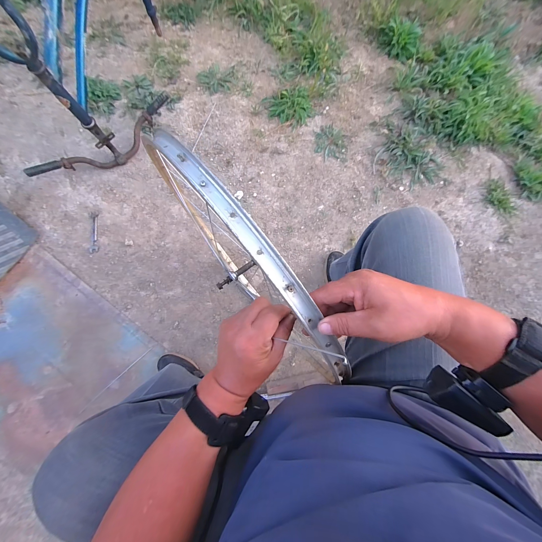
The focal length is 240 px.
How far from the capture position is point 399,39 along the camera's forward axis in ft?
3.295

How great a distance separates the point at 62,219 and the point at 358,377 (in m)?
1.008

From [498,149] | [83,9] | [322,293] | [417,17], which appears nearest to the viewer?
[322,293]

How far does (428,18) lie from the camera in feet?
3.438

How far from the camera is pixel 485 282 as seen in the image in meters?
0.830

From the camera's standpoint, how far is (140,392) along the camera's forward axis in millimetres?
519

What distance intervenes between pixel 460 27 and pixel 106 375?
1.990 m

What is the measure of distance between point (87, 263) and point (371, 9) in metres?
1.562

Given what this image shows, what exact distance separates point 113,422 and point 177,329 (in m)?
0.455

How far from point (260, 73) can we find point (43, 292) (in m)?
1.158

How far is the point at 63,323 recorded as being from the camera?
0.769 meters

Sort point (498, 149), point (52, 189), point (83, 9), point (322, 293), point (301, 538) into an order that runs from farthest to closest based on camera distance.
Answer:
1. point (498, 149)
2. point (52, 189)
3. point (83, 9)
4. point (322, 293)
5. point (301, 538)

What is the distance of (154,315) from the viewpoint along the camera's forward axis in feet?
2.572

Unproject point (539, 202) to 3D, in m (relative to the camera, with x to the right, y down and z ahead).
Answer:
(1.015, -0.258, 0.892)

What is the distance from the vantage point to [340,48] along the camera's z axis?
3.329ft

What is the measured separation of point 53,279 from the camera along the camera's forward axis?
2.536ft

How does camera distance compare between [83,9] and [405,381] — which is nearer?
[405,381]

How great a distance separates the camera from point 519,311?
78.9 cm

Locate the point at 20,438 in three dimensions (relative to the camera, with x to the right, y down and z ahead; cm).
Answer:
(-72.9, 48.7, 68.5)

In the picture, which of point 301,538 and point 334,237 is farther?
point 334,237

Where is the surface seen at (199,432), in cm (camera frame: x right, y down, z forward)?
(-8.1, 18.3, 26.7)

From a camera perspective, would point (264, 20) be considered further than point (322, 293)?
Yes

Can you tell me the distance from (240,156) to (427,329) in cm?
88.7
